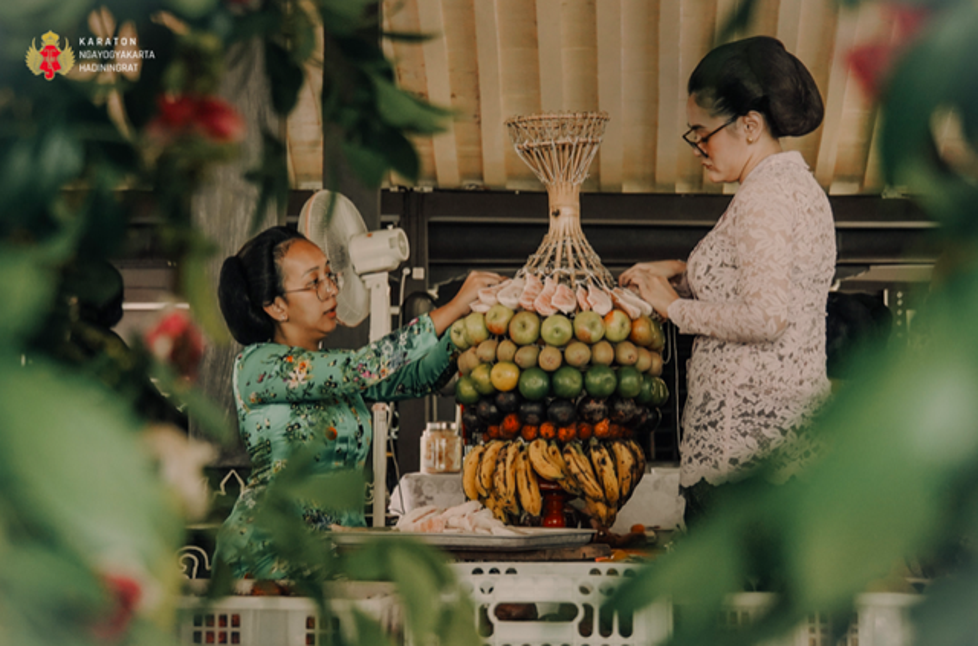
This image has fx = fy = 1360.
1. To pick up the fruit arrangement seen at (x=558, y=355), how wide is it across?
(a) 0.22 metres
(b) 0.44 metres
(b) 0.44 metres
2. larger object among the fruit arrangement seen at (x=558, y=355) and the banana bunch seen at (x=558, y=466)?
(a) the banana bunch
(b) the fruit arrangement
(b) the fruit arrangement
